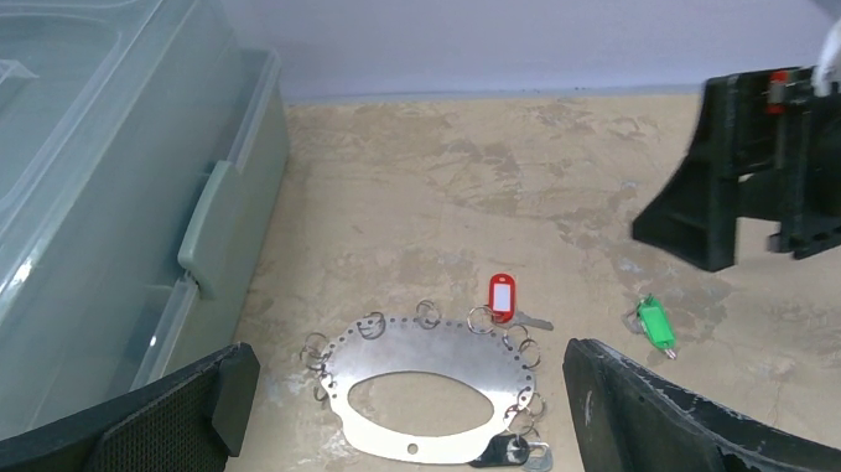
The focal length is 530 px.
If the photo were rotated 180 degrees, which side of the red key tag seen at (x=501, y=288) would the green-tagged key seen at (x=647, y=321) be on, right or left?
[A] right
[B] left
B
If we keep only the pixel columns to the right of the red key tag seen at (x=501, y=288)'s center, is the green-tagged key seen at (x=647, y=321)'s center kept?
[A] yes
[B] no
A
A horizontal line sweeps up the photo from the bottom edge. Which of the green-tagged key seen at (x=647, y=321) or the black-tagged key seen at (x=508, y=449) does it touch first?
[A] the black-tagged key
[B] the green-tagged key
A
